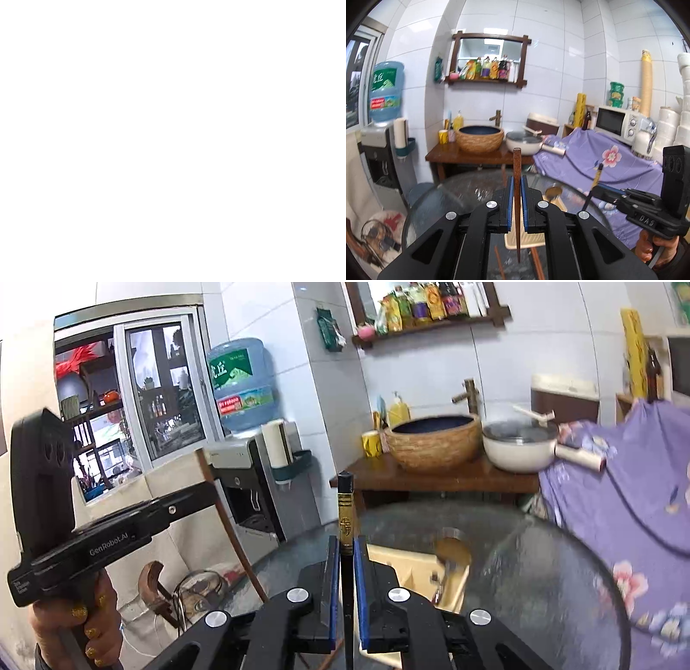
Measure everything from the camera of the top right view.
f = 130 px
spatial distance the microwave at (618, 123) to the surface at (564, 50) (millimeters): 988
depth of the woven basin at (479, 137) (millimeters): 840
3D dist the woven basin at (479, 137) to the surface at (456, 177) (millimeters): 321
